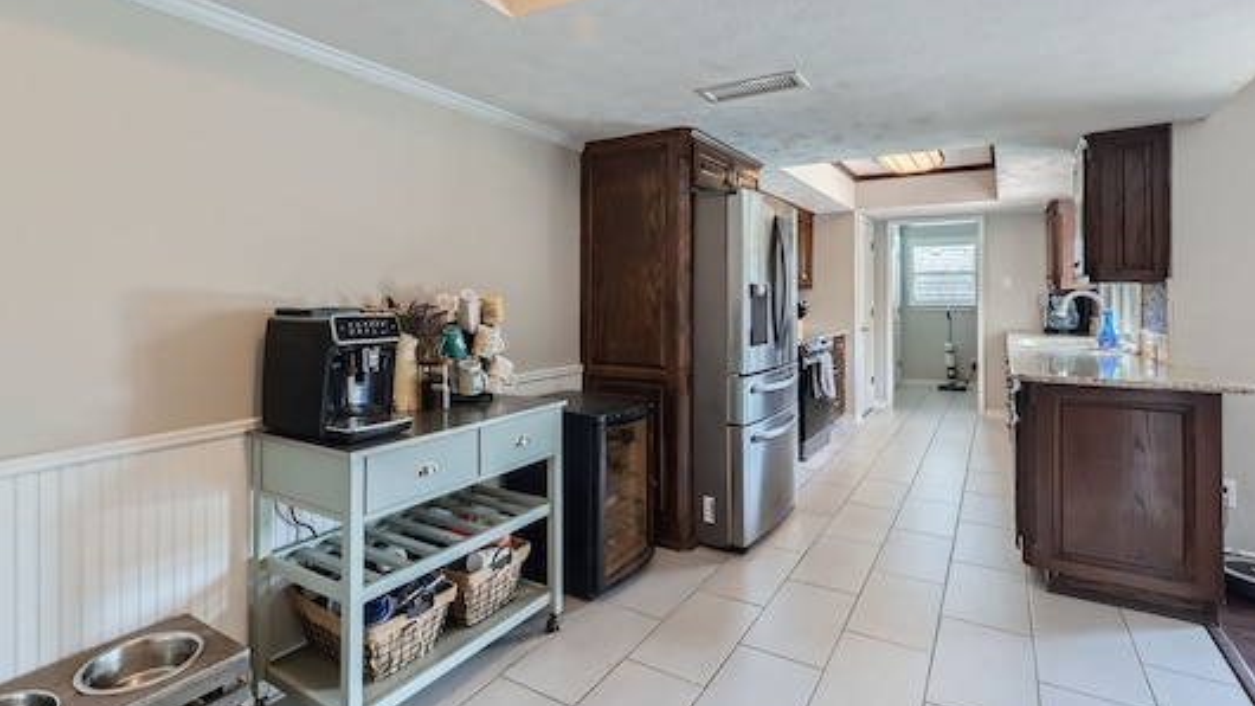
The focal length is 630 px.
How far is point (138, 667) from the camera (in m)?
1.598
